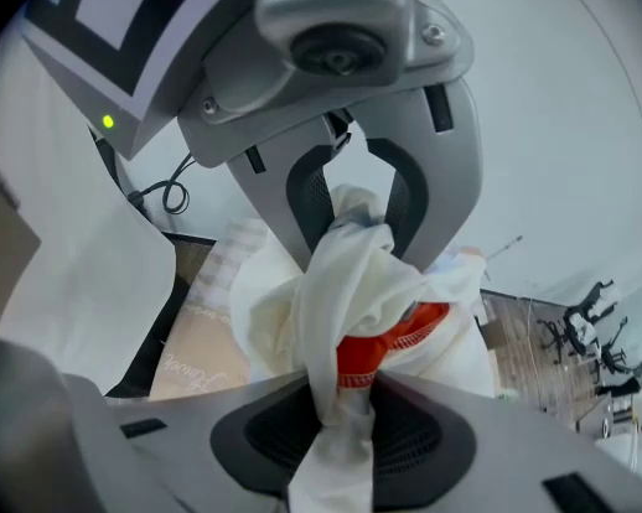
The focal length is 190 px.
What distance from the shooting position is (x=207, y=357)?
376 mm

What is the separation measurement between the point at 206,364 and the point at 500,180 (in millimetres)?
1312

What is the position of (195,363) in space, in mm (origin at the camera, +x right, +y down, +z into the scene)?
(-300, 239, 363)

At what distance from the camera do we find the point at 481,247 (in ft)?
3.28

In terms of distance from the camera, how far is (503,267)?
1087 millimetres

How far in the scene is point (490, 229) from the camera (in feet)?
2.87

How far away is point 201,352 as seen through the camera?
38.1cm

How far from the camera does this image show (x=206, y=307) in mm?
449

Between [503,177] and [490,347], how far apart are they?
813 millimetres

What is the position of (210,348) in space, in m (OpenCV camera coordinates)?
(-0.268, 0.211, 0.389)

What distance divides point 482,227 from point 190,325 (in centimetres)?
141.6

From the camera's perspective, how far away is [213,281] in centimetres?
49.7

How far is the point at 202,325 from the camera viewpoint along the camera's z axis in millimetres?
421

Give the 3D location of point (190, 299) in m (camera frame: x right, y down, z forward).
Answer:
(-0.357, 0.109, 0.459)

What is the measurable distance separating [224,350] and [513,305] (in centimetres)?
251.2

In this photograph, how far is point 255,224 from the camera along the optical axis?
64.8cm
